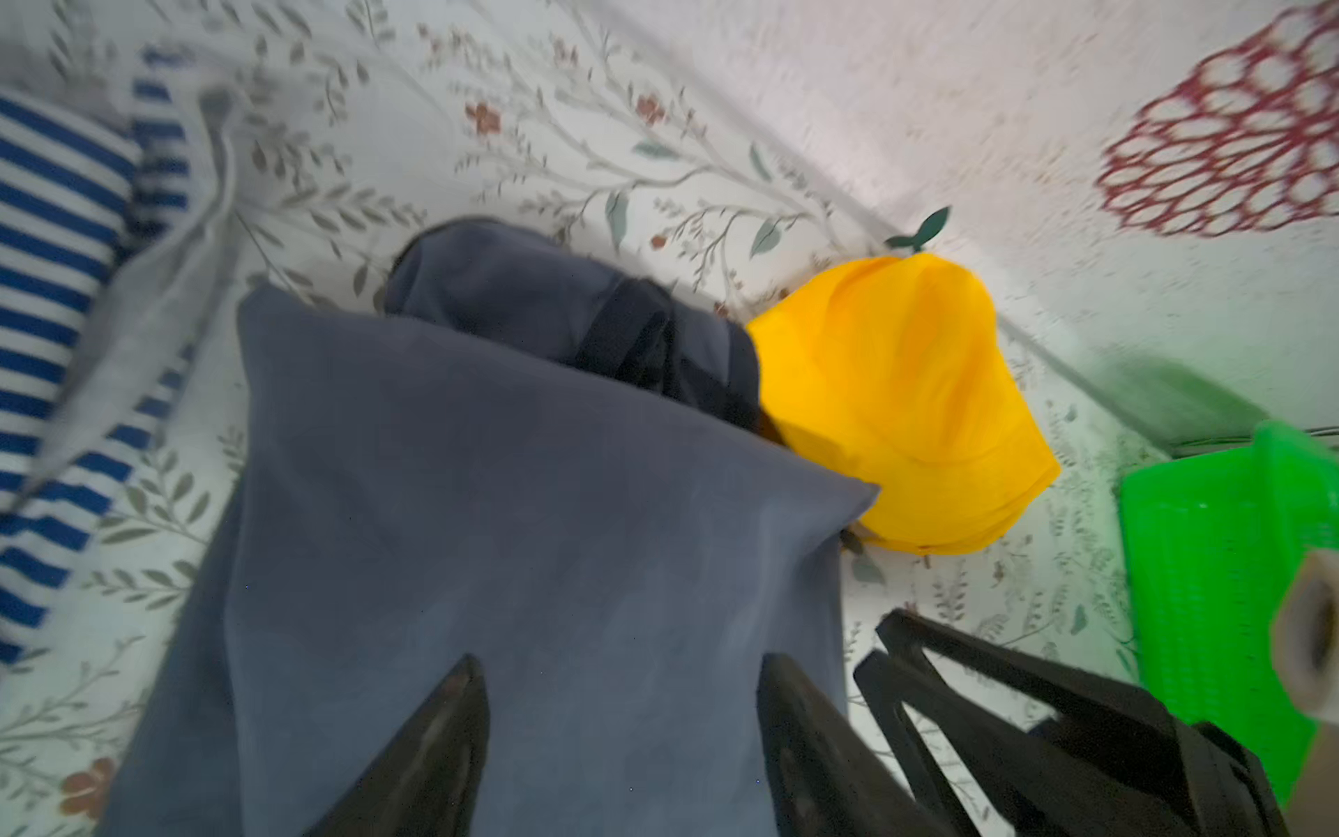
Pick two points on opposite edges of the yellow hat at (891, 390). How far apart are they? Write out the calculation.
Real size ~ 18.5 cm
Edge pixels: (840, 266), (959, 553)
Size in pixels = sqrt((959 - 840)**2 + (553 - 266)**2) = 311 px
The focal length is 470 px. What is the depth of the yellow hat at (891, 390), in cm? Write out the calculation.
Depth = focal length * real size / size in pixels = 470 * 18.5 / 311 = 28.0 cm
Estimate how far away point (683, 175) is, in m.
0.248
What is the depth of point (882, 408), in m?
0.263
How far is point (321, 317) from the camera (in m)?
0.151
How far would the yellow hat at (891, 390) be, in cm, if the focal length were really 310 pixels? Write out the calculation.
Depth = focal length * real size / size in pixels = 310 * 18.5 / 311 = 18.4 cm
